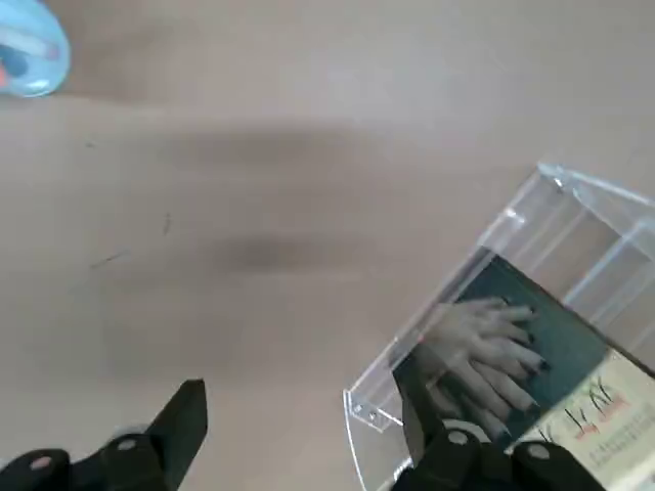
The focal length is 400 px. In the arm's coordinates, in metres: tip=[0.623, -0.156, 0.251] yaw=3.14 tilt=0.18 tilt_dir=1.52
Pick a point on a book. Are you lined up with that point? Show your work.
Book: pixel (501, 347)
Where the gripper would land: (322, 231)
Error right in the image ~ 0.144 m
Error up in the image ~ -0.072 m
Image right, in the arm's axes = (cos(yaw), sin(yaw)) = (cos(3.14), sin(3.14)) = (-1.000, 0.002)
Image up, in the arm's axes = (-sin(yaw), cos(yaw)) = (-0.002, -1.000)
Move = error right * image right + error up * image up = 0.144 * (-1.000, 0.002) + (-0.072) * (-0.002, -1.000) = (-0.144, 0.072) m
New position = tip + move = (0.623, -0.156) + (-0.144, 0.072) = (0.479, -0.084) m
Distance to move = sqrt((-0.144)**2 + 0.072**2) = 0.161 m
Lined up (within 0.02 m)? 0.161 >= 0.02, so no
